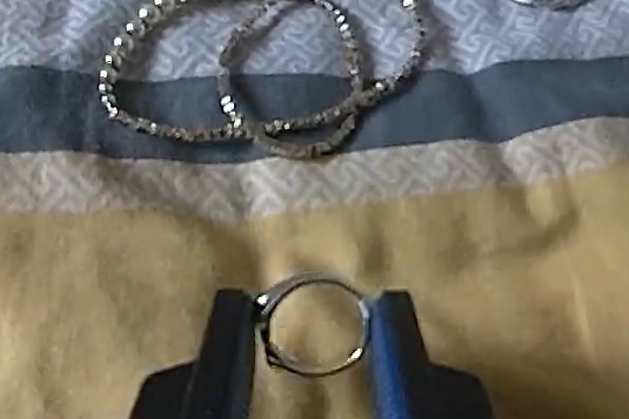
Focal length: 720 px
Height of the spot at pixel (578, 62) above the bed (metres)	0.000
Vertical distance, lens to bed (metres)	0.136
